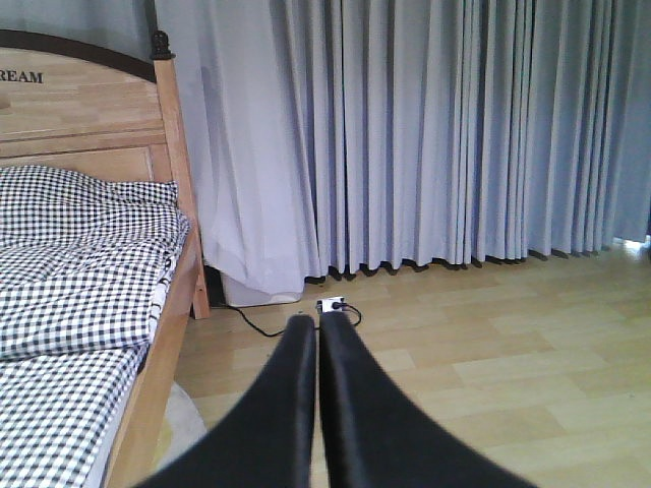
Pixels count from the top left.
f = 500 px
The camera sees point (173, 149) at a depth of 1.86 meters.
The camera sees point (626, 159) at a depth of 2.34 meters.
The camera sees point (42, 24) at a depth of 1.81 meters.
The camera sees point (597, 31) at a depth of 2.15 meters.
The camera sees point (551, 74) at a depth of 2.18 meters.
